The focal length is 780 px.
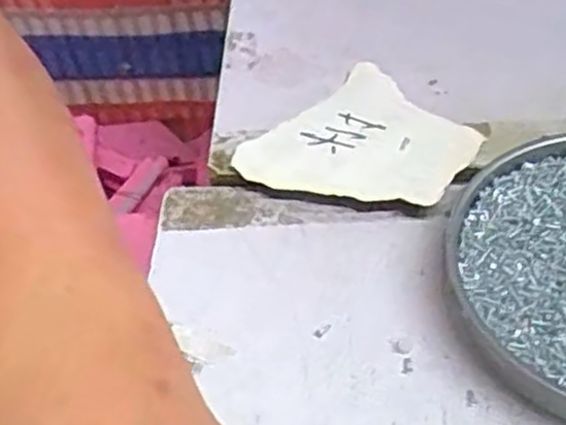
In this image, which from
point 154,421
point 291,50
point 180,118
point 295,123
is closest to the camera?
point 154,421

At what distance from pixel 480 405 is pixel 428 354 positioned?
2.9 cm

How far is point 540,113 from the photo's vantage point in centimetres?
37.2

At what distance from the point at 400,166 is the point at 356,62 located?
0.265 ft

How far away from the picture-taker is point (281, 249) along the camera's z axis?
343 millimetres

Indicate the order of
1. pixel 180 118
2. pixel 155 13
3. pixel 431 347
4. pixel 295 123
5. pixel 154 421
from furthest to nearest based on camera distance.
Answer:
pixel 180 118
pixel 155 13
pixel 295 123
pixel 431 347
pixel 154 421

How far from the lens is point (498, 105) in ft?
1.267

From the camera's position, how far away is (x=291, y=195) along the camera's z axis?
0.355 m

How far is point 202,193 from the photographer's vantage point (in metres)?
0.366

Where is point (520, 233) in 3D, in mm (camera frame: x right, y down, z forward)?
(98, 9, 317)

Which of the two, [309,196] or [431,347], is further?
[309,196]

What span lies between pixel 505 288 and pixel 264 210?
113 mm

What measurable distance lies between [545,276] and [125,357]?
19.1cm

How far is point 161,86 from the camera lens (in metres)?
1.342

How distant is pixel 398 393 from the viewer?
289 mm

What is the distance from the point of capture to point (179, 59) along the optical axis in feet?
4.214

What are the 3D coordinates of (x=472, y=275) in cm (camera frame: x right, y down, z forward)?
(7.6, 2.5, 30.6)

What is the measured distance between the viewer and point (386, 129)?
372mm

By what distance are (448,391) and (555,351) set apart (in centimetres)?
4.2

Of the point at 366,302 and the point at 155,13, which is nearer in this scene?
the point at 366,302

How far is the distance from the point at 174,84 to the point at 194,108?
65 millimetres

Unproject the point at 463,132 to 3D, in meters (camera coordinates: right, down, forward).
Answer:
(0.086, -0.038, 0.367)

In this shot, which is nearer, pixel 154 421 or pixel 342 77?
pixel 154 421
